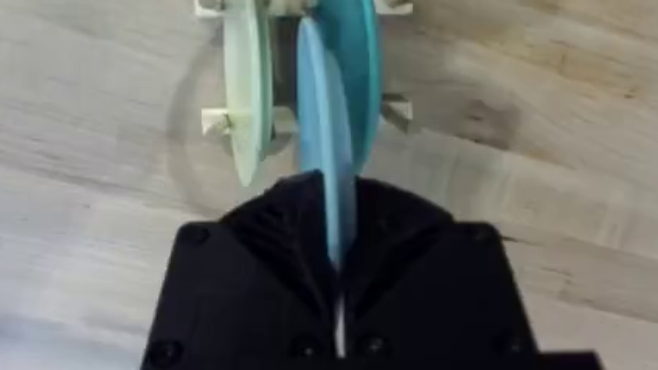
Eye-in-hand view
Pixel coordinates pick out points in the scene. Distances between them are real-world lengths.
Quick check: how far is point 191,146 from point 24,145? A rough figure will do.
10cm
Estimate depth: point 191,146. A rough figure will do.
35cm
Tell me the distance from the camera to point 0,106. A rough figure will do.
33cm
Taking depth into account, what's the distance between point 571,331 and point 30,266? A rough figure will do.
37cm
